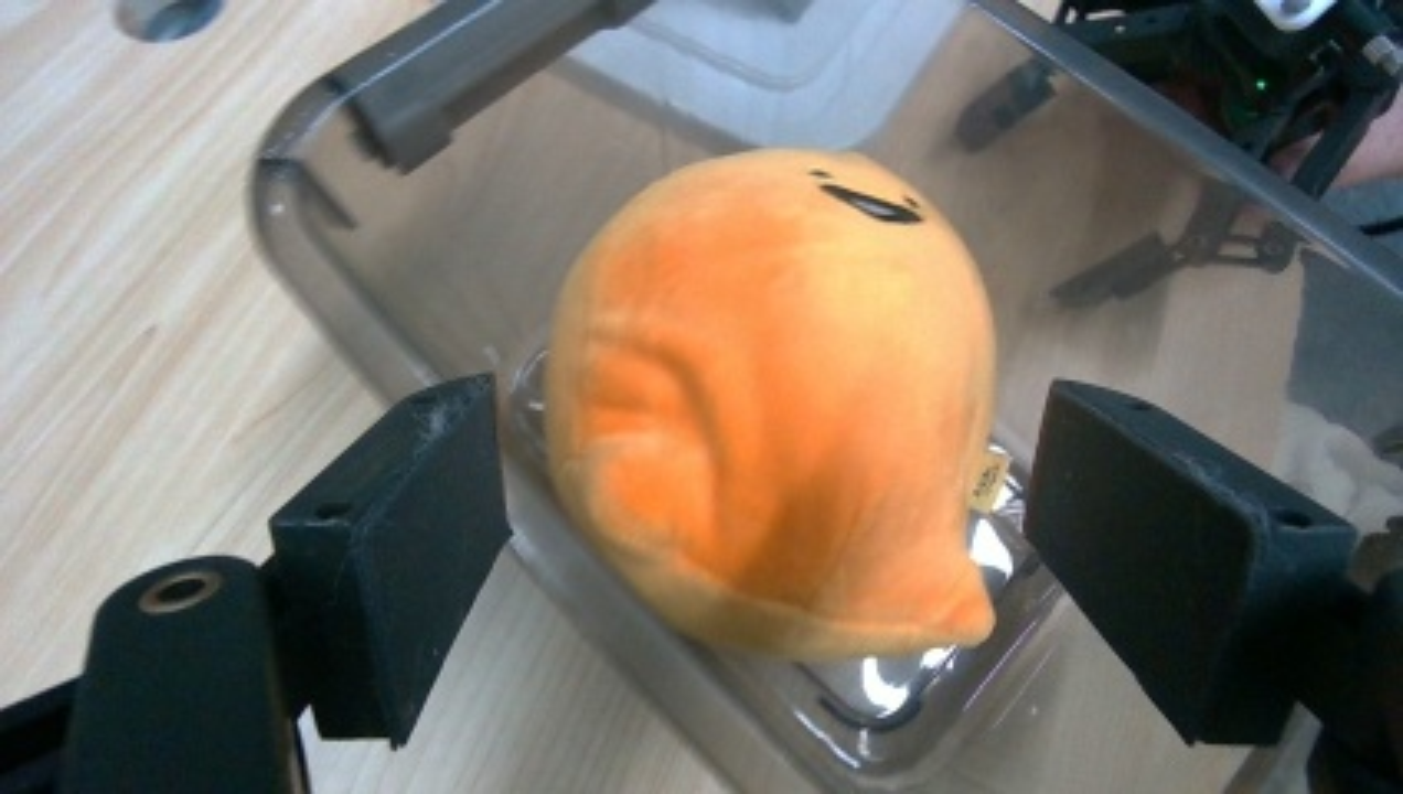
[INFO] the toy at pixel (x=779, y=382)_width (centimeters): 11
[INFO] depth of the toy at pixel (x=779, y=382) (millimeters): 152
